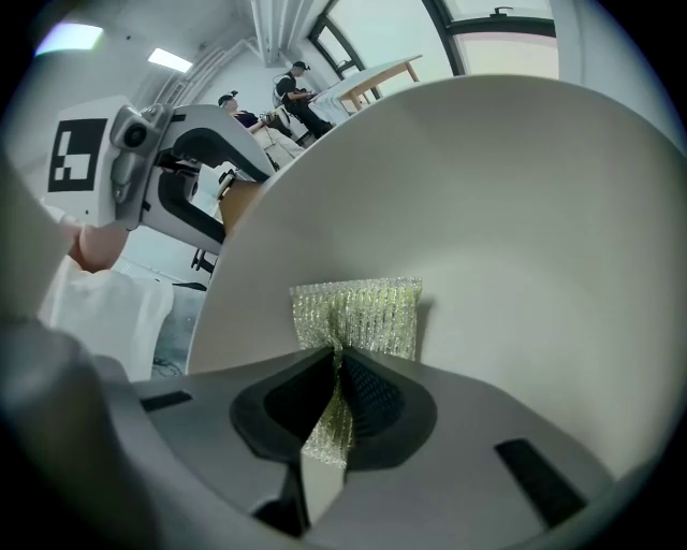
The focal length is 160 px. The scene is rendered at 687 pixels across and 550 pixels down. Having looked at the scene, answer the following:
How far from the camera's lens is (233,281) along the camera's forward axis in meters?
0.097

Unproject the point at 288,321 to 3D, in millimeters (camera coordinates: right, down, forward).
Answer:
(-44, 44, 129)

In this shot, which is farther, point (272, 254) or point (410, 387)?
point (272, 254)

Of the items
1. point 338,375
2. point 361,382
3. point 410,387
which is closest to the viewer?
point 410,387

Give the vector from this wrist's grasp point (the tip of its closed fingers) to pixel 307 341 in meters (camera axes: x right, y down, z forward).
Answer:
(-0.019, 0.004, 0.014)

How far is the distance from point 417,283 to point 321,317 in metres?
0.077

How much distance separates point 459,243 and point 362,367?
0.337 feet

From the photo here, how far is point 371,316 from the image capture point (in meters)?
0.116

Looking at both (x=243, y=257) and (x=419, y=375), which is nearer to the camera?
(x=419, y=375)

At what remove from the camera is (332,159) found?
8.9 cm

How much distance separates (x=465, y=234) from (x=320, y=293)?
0.114m

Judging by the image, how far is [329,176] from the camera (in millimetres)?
95

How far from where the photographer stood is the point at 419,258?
0.368 ft

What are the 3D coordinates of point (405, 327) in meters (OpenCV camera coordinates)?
(0.048, 0.043, 0.113)

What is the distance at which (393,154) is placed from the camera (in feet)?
0.283

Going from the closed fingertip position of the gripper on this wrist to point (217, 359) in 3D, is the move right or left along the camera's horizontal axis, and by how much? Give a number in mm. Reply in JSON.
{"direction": "left", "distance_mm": 77}

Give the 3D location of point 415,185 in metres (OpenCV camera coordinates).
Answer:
(0.050, -0.056, 0.095)

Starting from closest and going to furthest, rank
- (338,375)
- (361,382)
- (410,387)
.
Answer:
(410,387)
(361,382)
(338,375)

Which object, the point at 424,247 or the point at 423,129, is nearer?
the point at 423,129

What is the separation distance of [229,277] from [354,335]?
0.320 feet

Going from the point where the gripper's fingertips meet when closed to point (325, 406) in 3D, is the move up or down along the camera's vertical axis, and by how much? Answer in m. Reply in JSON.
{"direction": "down", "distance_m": 0.045}

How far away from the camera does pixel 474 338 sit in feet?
0.262

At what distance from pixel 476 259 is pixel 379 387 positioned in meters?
0.101

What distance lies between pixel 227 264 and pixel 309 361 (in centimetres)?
8.1

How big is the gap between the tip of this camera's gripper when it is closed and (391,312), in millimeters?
50

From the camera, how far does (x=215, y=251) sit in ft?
0.377

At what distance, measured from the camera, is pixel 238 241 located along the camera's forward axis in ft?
0.320
